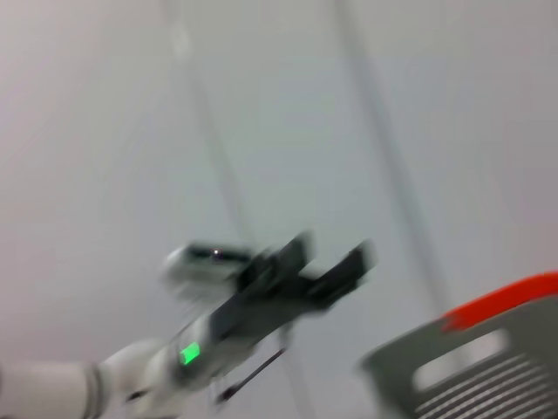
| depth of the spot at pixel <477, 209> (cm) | 81.7 |
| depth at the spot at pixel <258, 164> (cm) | 81.3 |
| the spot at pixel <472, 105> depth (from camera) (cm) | 80.3 |
